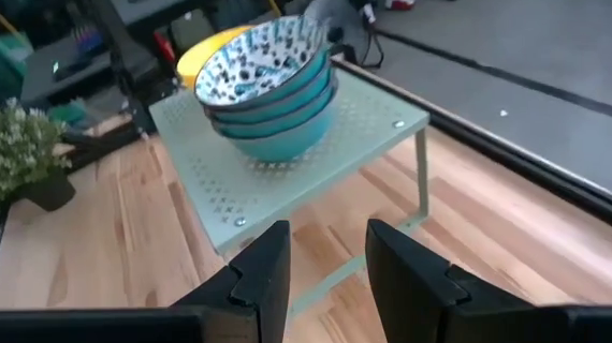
How much greater is the camera distance to the surface at (576, 110) than to the surface at (296, 99), in cm?
148.3 centimetres
Range to the surface at (407, 213), in cm?
44.3 centimetres
Under 110 centimetres from the camera, the surface at (512, 57)? (Y/N)
N
Camera-to-surface at (477, 71) range, in cm?
221.0 centimetres
What's the z-distance of the surface at (213, 174) from the camera, in cm?
35.1 centimetres
what is distance of the surface at (481, 173) to the camera
In cm, please.
45.9 centimetres
Give me the direct distance from the surface at (512, 57) to the surface at (407, 213). In cm, please.
226.4 centimetres
